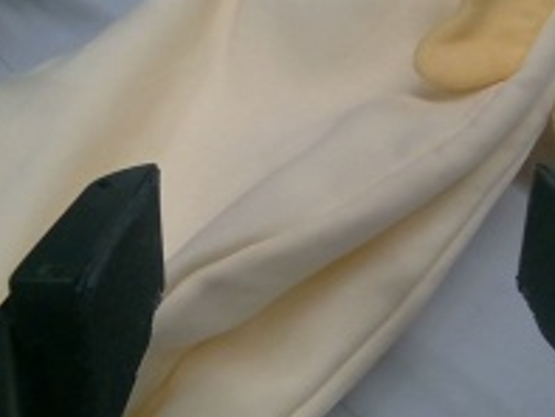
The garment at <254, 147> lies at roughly 18.6 cm from the camera.
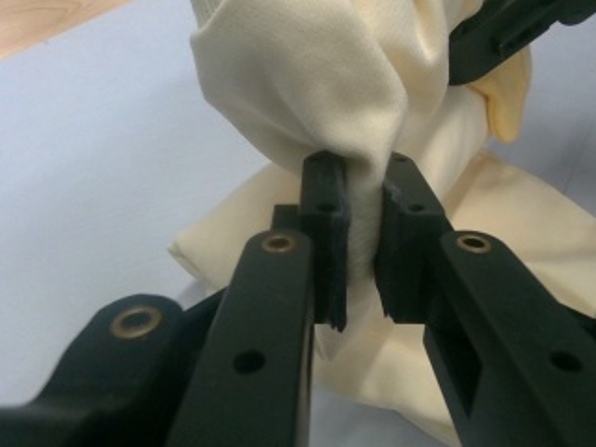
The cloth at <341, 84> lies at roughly 9.1 cm from the camera.
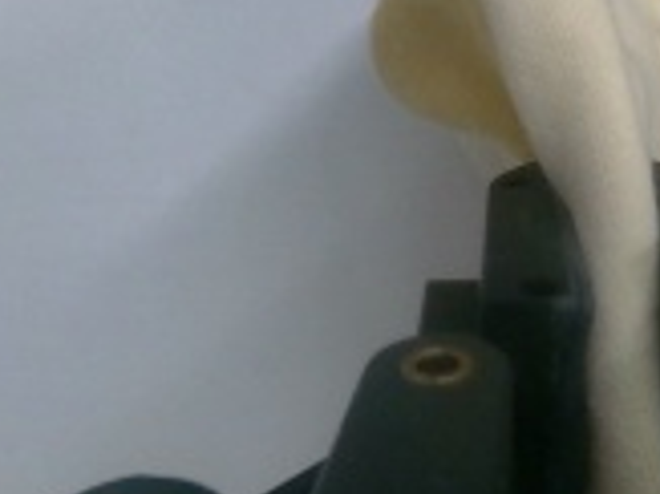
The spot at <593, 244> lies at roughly 9.5 cm from the camera.
